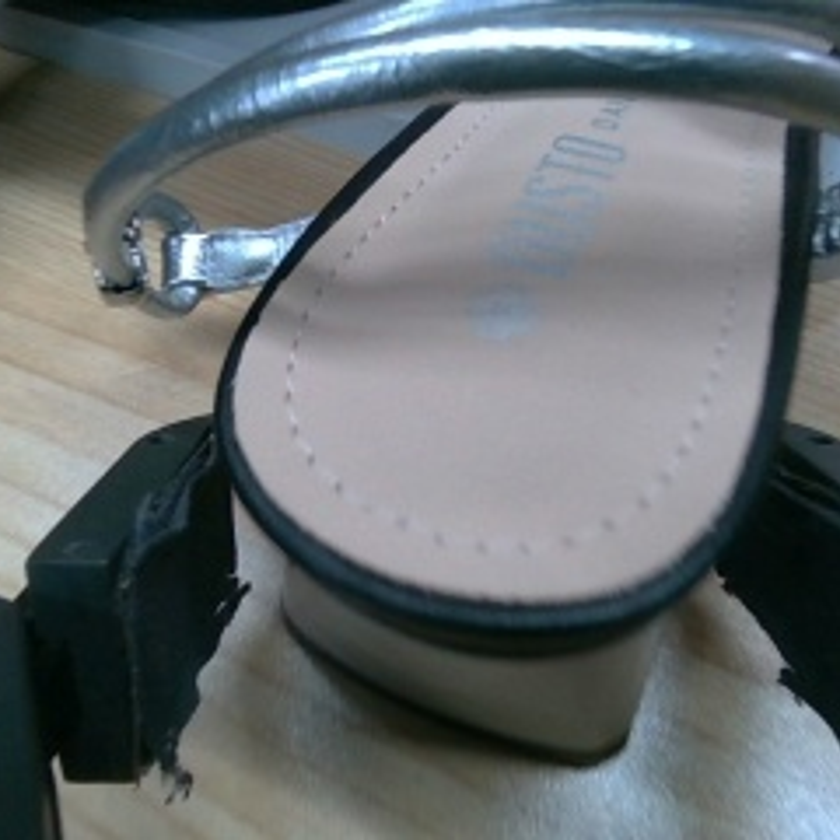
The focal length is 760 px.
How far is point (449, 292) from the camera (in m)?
0.07
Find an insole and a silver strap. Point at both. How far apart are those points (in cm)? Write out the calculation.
Insole: pixel (502, 369), depth ≈ 6.8 cm
Silver strap: pixel (411, 54), depth ≈ 5.5 cm
Difference across the image ≈ 2.3 cm
Depth difference = 6.8 - 5.5 = 1.3 cm
Straight-line distance = √(difference across the image² + depth difference²) = √(2.3² + 1.3²) = 2.6 cm
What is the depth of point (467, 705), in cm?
9.2
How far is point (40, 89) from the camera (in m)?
0.19
